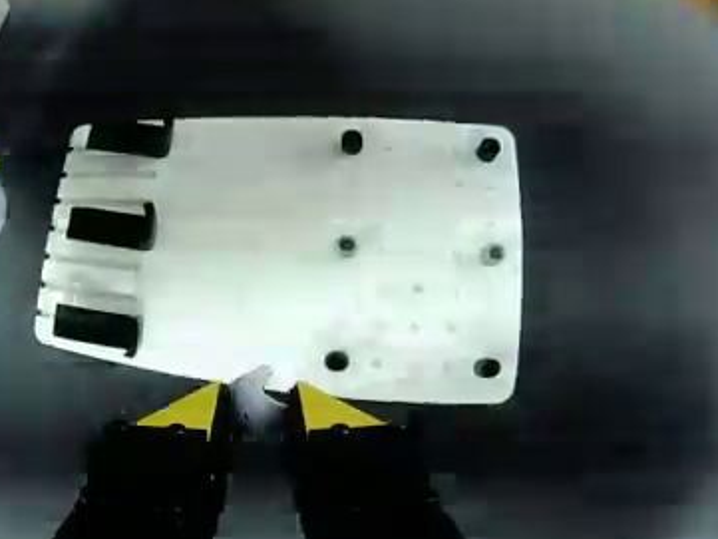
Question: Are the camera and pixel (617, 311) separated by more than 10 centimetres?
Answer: yes

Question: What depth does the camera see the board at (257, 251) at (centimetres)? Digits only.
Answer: 22.7

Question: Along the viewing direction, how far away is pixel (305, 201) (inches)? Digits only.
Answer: 9.1

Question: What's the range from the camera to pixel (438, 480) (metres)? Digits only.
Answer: 0.216

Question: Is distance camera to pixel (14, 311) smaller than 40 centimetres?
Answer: yes

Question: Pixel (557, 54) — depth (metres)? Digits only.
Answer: 0.255

